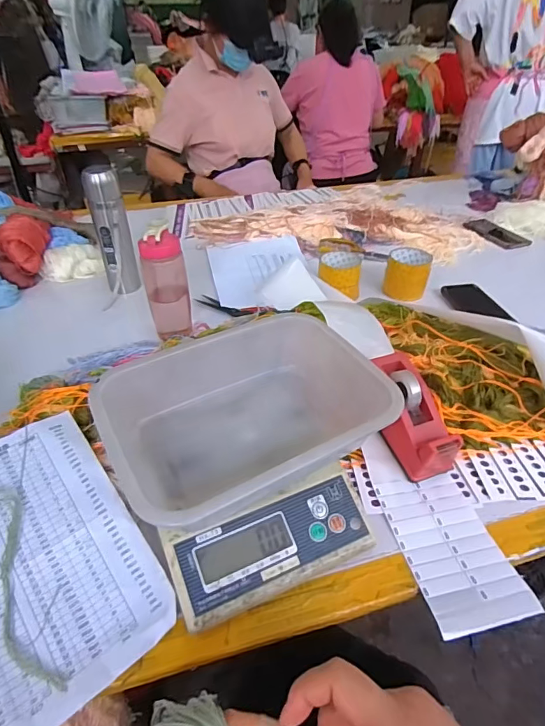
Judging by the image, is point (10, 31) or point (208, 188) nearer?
point (208, 188)

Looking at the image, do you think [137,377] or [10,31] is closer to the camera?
[137,377]

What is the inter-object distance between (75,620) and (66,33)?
103.34 inches

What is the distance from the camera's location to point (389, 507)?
51.4 cm

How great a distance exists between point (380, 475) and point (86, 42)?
254.8 centimetres

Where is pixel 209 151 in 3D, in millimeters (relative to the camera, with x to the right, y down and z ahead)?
(-199, -675, 1427)

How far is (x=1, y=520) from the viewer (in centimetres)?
46.1

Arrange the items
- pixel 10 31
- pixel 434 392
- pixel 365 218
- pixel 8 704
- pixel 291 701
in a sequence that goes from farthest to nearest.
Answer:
pixel 10 31
pixel 365 218
pixel 434 392
pixel 8 704
pixel 291 701

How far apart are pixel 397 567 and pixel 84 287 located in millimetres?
777

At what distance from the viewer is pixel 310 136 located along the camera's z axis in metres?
2.017

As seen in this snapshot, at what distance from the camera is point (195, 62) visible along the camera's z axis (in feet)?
4.312

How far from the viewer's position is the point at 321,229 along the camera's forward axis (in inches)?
43.24

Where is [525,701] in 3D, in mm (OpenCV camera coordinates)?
(507, 677, 897)

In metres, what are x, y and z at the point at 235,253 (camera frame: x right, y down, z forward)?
(-0.086, -0.254, 1.036)

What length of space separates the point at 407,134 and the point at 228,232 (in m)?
1.795

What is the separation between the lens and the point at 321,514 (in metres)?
0.460

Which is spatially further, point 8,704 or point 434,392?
point 434,392

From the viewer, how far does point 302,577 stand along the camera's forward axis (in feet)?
1.414

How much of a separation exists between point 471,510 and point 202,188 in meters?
1.256

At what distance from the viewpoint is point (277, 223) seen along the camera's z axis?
1112mm

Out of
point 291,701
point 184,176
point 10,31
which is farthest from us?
point 10,31

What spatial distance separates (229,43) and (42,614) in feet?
4.640

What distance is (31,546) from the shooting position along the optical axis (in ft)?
1.469
